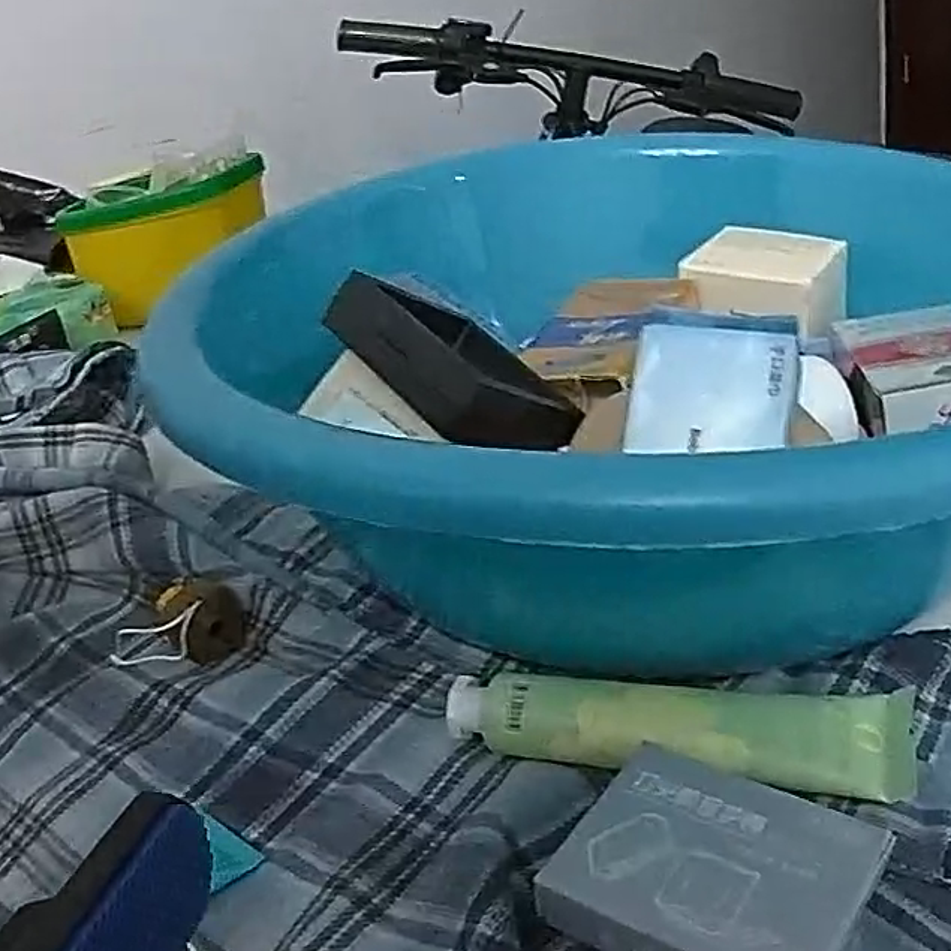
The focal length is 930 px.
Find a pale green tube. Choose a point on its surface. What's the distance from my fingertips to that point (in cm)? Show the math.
Where the fingertips would meet: at (595, 792), depth ≈ 12.9 cm
Pale green tube: at (700, 719), depth ≈ 22.1 cm
Forward = object depth − fingertip depth = 22.1 − 12.9 = 9.2 cm
Right of the fingertips ≈ 2.6 cm
Down from the fingertips ≈ 0.8 cm
Distance = √(forward² + right² + down²) = √(9.2² + 2.6² + 0.8²) = 9.6 cm
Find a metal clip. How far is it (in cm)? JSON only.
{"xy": [198, 629], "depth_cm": 27.4}
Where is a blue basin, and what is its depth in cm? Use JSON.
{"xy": [670, 524], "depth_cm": 15.7}
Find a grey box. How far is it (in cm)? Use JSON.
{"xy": [722, 884], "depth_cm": 17.8}
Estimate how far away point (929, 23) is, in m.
3.264
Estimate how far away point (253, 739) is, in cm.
24.9
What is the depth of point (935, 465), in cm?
15.8
